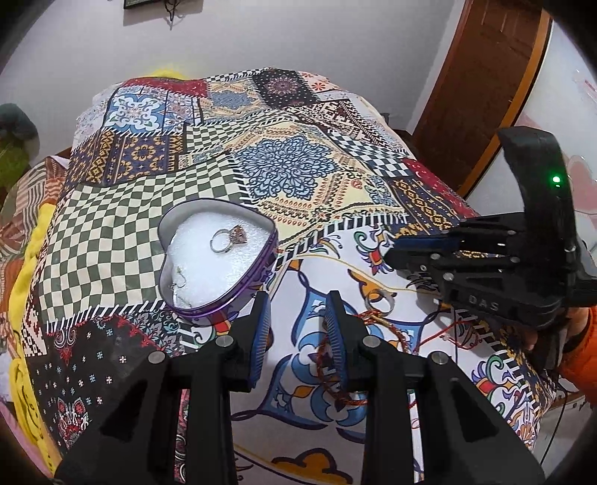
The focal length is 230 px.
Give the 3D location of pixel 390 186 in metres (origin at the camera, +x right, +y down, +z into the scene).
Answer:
(0.116, -0.068, 0.272)

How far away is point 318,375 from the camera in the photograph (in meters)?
0.114

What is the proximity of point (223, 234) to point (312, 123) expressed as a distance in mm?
300

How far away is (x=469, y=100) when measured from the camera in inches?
45.89

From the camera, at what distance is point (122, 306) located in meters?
0.148

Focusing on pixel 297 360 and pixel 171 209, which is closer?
pixel 297 360

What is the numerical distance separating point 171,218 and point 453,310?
24.5 cm

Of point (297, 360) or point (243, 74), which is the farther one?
point (243, 74)

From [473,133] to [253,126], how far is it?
178.2 centimetres

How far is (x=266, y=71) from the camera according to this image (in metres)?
0.574

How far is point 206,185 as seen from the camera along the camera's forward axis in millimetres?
231

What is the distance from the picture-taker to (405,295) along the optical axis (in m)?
0.156

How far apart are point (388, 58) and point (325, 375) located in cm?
188.6

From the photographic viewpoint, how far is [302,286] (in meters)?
0.158

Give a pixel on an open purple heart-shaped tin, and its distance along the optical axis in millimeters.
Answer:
[218, 261], 164 millimeters

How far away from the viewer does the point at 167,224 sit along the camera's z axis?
17.3 cm

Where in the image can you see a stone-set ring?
(227,238)

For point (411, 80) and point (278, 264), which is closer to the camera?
point (278, 264)

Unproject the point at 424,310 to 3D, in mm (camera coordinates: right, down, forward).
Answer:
(92, 52, 146)
